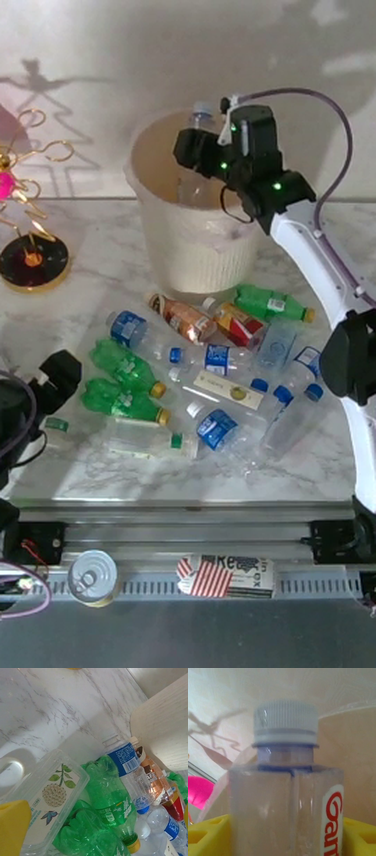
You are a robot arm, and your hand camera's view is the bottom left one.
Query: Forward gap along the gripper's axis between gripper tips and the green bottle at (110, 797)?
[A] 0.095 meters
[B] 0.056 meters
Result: A
